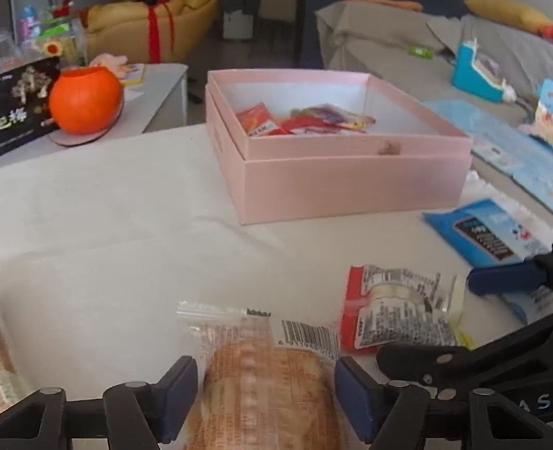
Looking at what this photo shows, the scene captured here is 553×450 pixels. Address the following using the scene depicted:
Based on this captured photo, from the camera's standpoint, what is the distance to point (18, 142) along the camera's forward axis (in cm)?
66.7

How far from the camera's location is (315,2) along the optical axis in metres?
1.800

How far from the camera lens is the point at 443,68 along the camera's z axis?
136.7 centimetres

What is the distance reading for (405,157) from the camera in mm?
283

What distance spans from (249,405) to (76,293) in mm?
150

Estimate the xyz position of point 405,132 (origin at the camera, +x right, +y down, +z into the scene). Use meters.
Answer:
(0.137, -0.101, 0.394)

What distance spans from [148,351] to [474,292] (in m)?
0.206

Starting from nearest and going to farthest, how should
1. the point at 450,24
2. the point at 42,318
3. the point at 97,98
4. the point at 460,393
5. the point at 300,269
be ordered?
the point at 460,393 → the point at 42,318 → the point at 300,269 → the point at 97,98 → the point at 450,24

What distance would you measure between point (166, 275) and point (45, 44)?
0.743 meters

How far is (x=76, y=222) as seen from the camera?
0.891ft

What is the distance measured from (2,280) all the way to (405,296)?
0.262 metres

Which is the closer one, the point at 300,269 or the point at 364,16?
the point at 300,269

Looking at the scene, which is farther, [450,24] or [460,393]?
[450,24]

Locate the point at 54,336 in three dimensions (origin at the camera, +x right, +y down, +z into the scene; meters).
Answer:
(-0.124, 0.059, 0.186)

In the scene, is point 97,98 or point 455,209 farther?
point 97,98

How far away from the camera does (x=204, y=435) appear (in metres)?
0.112

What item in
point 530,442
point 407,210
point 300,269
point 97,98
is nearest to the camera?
point 530,442

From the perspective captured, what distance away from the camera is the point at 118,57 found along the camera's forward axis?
1016 millimetres

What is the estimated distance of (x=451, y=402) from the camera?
0.284 ft

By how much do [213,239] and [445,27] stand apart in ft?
6.351

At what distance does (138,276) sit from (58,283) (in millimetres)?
55

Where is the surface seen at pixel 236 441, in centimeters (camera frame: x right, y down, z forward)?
(-1.2, 6.7, 10.7)

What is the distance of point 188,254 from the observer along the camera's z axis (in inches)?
9.87
